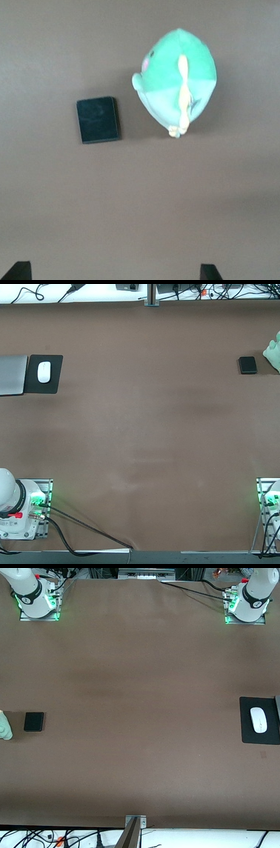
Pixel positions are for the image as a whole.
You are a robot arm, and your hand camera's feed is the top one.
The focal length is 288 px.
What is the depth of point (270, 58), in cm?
52.5
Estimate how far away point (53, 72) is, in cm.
54.4
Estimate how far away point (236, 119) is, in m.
0.55
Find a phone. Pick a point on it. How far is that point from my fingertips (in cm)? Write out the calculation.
Where the fingertips would meet: pixel (118, 270), depth ≈ 16.4 cm
Phone: pixel (98, 120), depth ≈ 54.7 cm
Forward = object depth − fingertip depth = 54.7 − 16.4 = 38.3 cm
Right of the fingertips ≈ -6.4 cm
Down from the fingertips ≈ -14.7 cm
Total distance = √(forward² + right² + down²) = √(38.3² + (-6.4)² + (-14.7)²) = 41.5 cm
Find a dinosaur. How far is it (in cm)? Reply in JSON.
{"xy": [178, 76], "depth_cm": 36.4}
